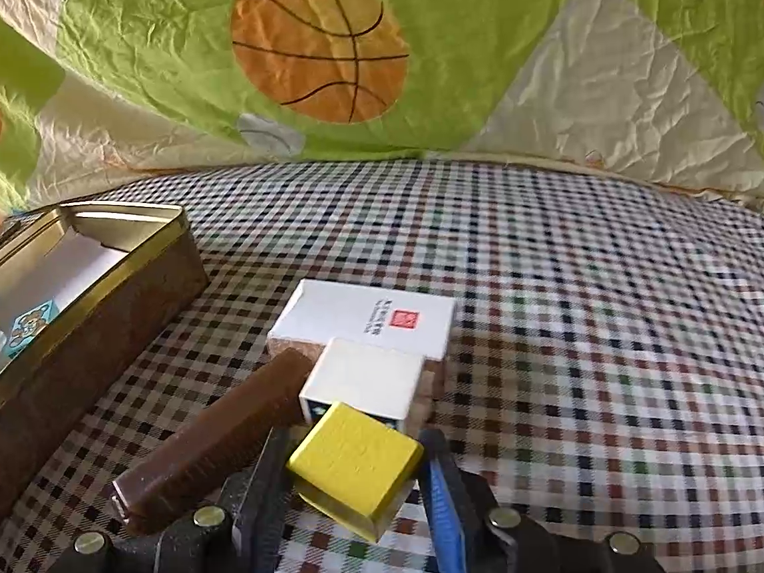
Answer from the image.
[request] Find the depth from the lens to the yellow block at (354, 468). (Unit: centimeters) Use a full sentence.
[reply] Looking through the camera, the yellow block at (354, 468) is about 9.7 cm away.
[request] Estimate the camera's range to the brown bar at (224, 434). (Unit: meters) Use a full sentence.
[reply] Along the camera's viewing axis, the brown bar at (224, 434) is 0.138 m out.
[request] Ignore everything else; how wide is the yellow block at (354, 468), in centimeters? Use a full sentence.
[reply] A grasp on the yellow block at (354, 468) requires a jaw opening of about 2.9 cm.
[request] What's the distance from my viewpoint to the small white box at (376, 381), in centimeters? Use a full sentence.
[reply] Seen from the camera, the small white box at (376, 381) lies at a depth of 14.3 cm.
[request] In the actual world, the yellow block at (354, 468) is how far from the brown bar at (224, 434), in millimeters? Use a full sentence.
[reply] The 3D distance between the yellow block at (354, 468) and the brown bar at (224, 434) comes to 61 mm.
